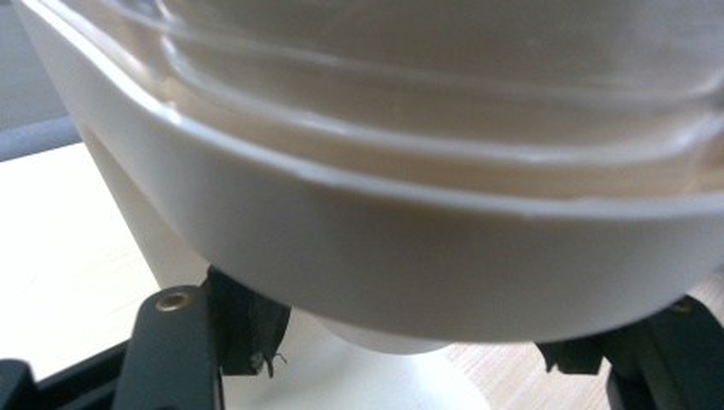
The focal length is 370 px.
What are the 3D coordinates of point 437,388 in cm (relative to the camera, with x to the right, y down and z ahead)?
(3.9, 9.5, 19.1)

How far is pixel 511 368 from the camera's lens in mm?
209

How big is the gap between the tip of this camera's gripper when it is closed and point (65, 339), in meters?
0.229

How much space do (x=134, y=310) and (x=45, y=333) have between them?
49mm

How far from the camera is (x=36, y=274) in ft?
0.853

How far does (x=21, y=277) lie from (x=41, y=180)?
135mm

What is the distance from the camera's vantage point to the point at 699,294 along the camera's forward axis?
24.6 centimetres

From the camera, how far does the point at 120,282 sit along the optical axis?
0.253 metres

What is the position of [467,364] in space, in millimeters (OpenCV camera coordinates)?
(59, 90, 209)

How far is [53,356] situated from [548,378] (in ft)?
0.927

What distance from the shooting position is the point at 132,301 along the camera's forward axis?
0.793 feet

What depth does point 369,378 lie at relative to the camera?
19.3 cm

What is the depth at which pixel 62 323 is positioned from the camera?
0.230 m

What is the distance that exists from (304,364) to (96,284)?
0.540 feet

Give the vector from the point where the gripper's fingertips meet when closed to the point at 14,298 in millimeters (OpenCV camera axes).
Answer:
(-241, 54, 132)

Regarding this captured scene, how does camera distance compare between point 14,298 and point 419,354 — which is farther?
point 14,298

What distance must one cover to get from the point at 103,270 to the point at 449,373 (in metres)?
0.244

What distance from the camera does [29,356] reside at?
214 mm

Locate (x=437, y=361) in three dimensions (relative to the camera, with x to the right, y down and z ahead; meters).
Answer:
(0.041, 0.085, 0.202)

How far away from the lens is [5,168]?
36.6 centimetres

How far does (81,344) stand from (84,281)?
0.053 m
